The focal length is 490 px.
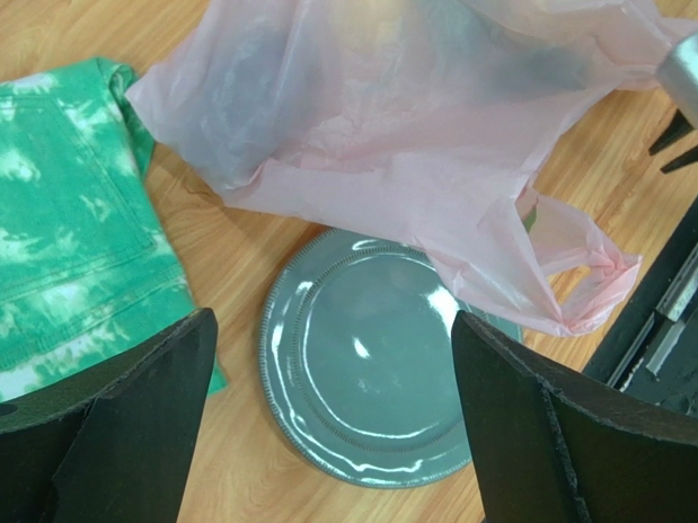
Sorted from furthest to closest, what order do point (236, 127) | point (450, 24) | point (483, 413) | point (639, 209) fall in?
point (639, 209) → point (450, 24) → point (236, 127) → point (483, 413)

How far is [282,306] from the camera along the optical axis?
1.270 feet

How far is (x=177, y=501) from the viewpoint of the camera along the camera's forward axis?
0.12 meters

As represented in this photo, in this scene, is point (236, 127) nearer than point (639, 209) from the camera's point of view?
Yes

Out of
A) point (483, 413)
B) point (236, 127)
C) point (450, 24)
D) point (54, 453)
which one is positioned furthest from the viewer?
point (450, 24)

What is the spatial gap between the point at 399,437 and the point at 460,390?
275 mm

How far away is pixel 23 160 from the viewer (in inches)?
13.97

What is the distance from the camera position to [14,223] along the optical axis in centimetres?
34.5

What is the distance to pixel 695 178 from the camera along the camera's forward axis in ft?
1.61

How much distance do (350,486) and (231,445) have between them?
10.2 cm

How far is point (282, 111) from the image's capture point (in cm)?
34.5

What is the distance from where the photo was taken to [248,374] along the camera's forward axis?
392 millimetres

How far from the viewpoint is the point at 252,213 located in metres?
0.41

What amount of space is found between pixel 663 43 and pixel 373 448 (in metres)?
0.40

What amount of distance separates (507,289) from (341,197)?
0.11 m

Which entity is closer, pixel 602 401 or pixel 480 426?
pixel 602 401

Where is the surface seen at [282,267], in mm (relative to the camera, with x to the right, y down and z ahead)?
(-56, 5, 408)

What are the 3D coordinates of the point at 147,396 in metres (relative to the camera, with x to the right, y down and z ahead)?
(-0.040, 0.027, 0.095)

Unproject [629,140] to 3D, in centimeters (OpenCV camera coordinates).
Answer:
(27.5, -11.9, 48.1)

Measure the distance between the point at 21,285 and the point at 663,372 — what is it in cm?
54.4

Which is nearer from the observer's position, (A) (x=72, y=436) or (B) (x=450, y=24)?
(A) (x=72, y=436)

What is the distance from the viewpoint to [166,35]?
16.36 inches

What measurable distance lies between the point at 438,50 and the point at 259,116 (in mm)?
163
